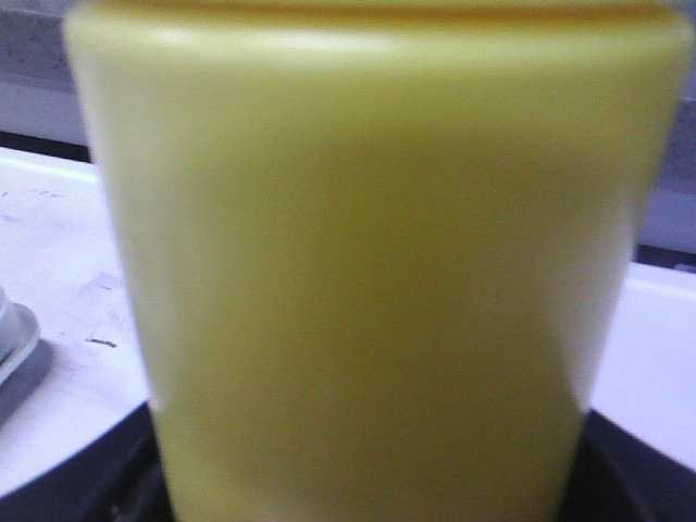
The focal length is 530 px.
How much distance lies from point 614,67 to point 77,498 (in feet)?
0.463

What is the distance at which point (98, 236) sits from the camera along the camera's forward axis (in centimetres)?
30.5

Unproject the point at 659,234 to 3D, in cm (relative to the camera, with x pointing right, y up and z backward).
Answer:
(17.7, 0.8, -30.4)

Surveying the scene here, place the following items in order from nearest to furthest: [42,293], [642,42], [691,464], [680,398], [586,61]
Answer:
[586,61], [642,42], [691,464], [680,398], [42,293]

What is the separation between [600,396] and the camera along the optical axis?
23.4 cm

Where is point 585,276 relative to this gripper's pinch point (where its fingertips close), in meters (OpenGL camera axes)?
(0.058, 0.025, -0.019)

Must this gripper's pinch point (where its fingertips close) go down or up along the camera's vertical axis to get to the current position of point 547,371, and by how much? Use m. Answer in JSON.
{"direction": "up", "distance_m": 0.017}

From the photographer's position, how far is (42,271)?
27.9cm

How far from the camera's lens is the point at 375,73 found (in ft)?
0.162

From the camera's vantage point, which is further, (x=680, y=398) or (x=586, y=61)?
(x=680, y=398)

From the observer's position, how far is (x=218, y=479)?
71 mm

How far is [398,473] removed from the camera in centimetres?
5.9

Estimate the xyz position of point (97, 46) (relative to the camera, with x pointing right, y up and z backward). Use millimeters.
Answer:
(-30, 25, -66)

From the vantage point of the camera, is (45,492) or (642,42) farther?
(642,42)

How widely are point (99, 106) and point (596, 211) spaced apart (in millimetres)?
115

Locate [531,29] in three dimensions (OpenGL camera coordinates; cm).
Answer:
(2.2, 2.6, -6.4)

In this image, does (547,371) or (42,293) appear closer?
(547,371)

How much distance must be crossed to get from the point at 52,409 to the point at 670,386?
26.2cm

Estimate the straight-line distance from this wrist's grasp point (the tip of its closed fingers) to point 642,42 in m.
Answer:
0.127

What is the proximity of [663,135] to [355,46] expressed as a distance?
236mm

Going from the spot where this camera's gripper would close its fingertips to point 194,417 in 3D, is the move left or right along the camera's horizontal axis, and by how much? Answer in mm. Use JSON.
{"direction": "left", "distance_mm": 22}

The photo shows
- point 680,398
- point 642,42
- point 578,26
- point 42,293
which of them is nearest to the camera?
point 578,26

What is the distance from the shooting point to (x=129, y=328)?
0.821 ft

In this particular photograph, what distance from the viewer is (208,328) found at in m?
0.061

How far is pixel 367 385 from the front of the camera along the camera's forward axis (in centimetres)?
5.5
